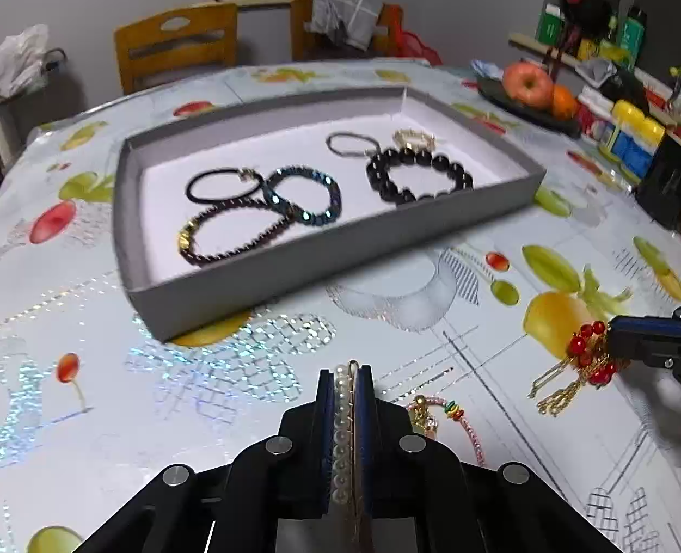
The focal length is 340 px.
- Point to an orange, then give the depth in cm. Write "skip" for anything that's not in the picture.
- (564,102), 41.6 centimeters
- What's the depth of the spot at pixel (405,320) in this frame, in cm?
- 16.4 centimeters
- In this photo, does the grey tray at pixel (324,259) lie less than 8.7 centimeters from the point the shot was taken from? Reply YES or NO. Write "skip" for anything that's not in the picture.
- NO
